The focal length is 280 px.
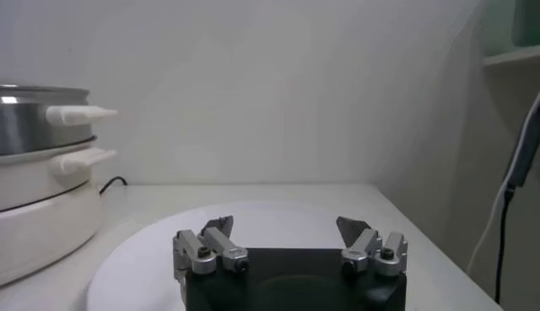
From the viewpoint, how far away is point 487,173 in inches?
26.30

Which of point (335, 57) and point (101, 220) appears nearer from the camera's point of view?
point (101, 220)

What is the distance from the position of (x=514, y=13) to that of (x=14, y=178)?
867mm

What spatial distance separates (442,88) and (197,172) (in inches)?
23.87

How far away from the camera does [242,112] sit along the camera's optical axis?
2.112 ft

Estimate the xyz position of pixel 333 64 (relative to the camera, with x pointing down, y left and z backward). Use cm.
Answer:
(-20.6, -13.6, -61.9)

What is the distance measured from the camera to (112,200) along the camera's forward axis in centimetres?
57.9

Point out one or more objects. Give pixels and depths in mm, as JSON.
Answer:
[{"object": "plate", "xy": [278, 215], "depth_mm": 451}]

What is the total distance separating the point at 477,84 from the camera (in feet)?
2.059

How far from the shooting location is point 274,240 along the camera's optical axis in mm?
405

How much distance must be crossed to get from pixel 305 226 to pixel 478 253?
0.574 m

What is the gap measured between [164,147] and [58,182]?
0.344 metres

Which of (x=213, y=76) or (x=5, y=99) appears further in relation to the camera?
(x=213, y=76)

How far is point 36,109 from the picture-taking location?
11.23 inches

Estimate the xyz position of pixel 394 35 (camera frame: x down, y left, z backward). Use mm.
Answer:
(-266, -268, -606)

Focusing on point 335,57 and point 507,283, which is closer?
point 335,57

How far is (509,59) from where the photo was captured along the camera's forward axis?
1.810 feet

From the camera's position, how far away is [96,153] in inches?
13.66
